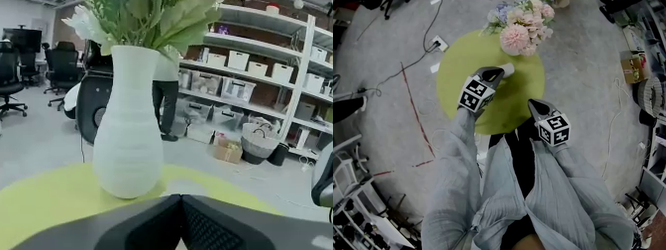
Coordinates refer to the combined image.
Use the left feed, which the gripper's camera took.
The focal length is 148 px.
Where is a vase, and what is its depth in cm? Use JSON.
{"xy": [127, 137], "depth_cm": 16.2}
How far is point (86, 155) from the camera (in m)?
1.254
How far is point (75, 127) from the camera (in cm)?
166.2
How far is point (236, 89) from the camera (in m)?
1.820
